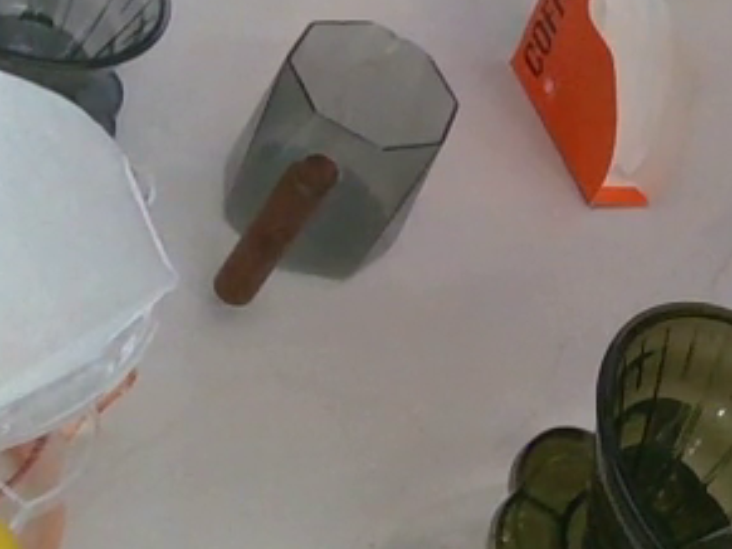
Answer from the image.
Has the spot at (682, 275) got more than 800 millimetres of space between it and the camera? No
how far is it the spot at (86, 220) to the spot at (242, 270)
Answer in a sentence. Measured in 3D, the distance from the spot at (86, 220) to the spot at (242, 270) is 171 millimetres.
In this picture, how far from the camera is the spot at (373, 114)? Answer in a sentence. The photo places the spot at (373, 114) at a depth of 441 millimetres.
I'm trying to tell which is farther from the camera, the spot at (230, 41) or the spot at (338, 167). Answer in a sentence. For the spot at (230, 41) versus the spot at (338, 167), the deeper object is the spot at (230, 41).
